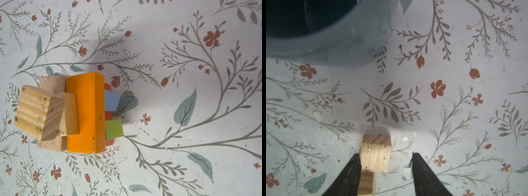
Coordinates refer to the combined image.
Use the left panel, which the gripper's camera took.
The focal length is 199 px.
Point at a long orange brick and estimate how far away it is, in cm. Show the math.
Pixel: (86, 111)
Edge pixels: (86, 74), (86, 153)
Span in pixels = 153 − 74 = 79 px
Real span ≈ 5.7 cm
Depth = focal length × real span ÷ span in pixels = 199 × 5.7 ÷ 79 = 14.4 cm
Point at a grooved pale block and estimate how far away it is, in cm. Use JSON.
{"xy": [38, 111], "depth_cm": 13.3}
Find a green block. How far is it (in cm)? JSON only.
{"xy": [113, 128], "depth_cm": 17.2}
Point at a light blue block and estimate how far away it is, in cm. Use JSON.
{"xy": [111, 98], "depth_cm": 18.0}
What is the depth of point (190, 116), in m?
0.174
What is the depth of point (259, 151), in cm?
15.1
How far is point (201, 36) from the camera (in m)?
0.171
